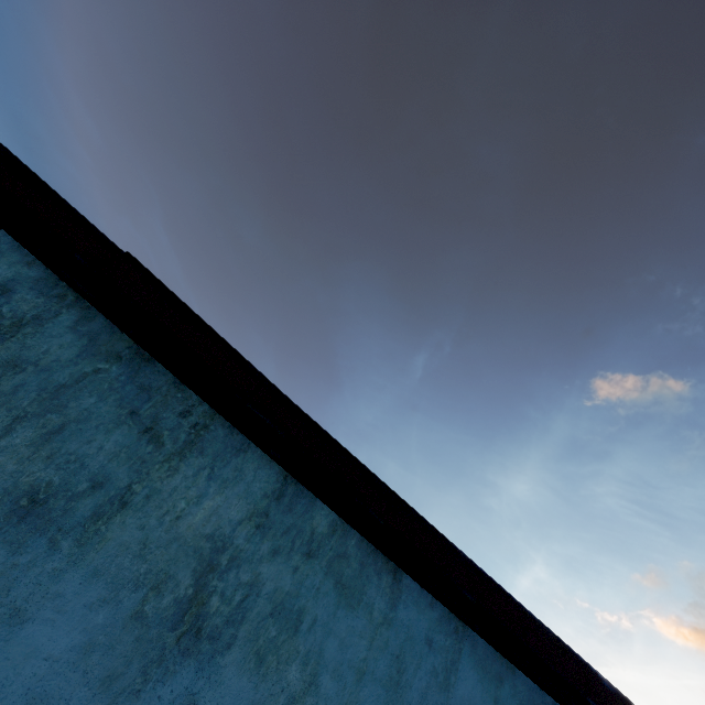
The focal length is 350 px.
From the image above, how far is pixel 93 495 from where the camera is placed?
4.38ft

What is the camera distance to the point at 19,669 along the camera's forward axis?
3.56 feet

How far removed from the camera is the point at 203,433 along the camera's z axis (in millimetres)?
1613

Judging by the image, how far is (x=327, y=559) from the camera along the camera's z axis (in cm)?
166

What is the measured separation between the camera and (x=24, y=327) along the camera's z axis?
4.72 feet

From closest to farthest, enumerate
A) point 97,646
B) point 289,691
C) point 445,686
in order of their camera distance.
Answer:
point 97,646 < point 289,691 < point 445,686

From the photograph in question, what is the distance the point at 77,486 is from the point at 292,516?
0.86 meters

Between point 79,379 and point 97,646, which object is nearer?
point 97,646

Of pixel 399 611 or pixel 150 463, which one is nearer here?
pixel 150 463

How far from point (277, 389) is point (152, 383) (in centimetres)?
56

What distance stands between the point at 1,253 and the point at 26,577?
1.28 meters

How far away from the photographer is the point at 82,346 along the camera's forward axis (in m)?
1.51

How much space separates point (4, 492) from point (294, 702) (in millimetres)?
1331

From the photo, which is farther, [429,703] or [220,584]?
[429,703]

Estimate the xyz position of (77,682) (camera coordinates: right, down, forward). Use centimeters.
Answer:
(-88, 106, 113)

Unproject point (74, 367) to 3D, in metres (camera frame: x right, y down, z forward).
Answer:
(-1.16, 0.06, 1.47)

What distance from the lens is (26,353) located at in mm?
1409

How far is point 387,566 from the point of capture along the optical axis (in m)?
1.79

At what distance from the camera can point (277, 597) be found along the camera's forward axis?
1.50 metres

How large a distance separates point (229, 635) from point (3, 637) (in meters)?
0.70

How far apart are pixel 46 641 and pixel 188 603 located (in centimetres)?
42

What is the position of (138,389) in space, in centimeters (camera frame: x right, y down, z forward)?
(-94, 16, 155)

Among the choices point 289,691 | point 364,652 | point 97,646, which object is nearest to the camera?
point 97,646
